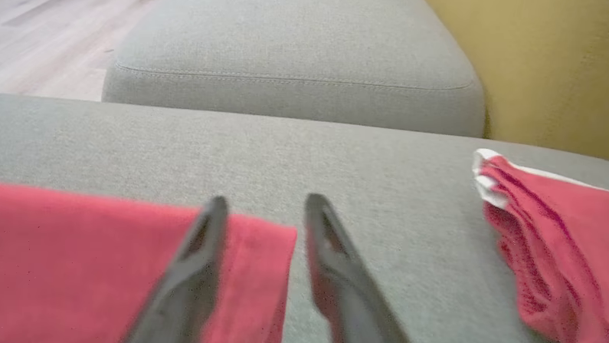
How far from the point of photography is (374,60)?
1.716ft

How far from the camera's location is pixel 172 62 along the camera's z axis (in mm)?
498

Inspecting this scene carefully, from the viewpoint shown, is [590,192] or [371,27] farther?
[371,27]

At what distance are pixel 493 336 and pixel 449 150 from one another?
18.3 cm

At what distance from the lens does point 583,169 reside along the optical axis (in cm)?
36.0

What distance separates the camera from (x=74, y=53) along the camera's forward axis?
4.111ft

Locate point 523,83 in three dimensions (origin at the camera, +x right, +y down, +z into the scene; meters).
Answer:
(0.274, -0.111, 0.505)

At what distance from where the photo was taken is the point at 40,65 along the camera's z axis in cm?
117.2

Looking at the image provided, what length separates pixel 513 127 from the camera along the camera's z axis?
52.1 cm

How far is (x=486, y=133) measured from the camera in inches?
22.44

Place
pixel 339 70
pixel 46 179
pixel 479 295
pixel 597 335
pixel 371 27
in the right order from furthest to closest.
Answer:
pixel 371 27 → pixel 339 70 → pixel 46 179 → pixel 479 295 → pixel 597 335

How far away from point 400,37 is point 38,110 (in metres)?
0.484

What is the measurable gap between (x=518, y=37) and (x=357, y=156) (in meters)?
0.359

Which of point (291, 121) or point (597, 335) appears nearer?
point (597, 335)

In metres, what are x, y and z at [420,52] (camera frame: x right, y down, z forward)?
(0.161, -0.167, 0.554)

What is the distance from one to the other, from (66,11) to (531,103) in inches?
72.20

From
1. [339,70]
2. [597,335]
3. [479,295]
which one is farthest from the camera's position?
[339,70]

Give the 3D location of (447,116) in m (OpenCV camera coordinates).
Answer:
(0.190, -0.074, 0.529)

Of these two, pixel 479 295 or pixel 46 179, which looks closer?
pixel 479 295

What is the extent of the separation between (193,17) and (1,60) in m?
1.079

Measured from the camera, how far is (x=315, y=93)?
50.3 cm

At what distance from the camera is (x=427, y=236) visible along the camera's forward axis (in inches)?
9.55

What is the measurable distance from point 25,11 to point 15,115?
5.615ft
